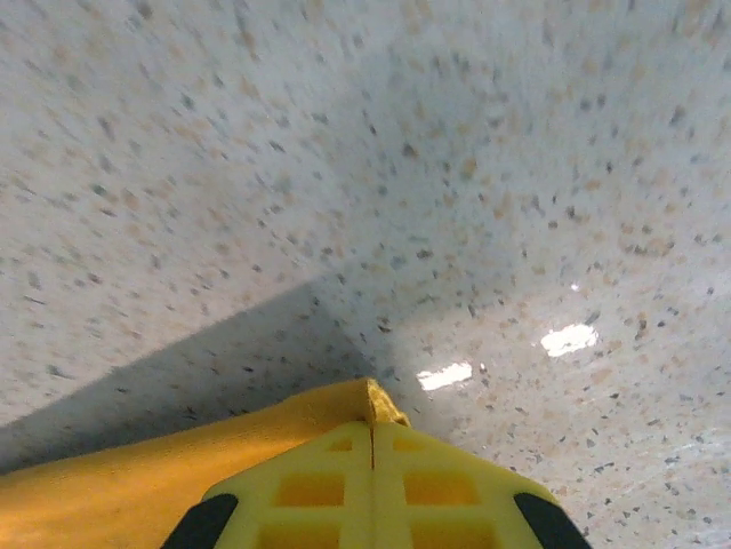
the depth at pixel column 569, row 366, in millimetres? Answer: Its depth is about 115 mm.
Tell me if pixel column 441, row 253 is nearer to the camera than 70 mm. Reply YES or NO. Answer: NO
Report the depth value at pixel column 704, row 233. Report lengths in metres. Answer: Somewhere near 0.101 m.
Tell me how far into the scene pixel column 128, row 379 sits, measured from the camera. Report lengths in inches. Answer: The camera is 5.1 in from pixel column 128, row 379.
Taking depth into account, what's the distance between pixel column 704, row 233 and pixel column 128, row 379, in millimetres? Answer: The distance is about 154 mm.
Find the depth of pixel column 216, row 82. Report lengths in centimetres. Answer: Maybe 9.9 cm.
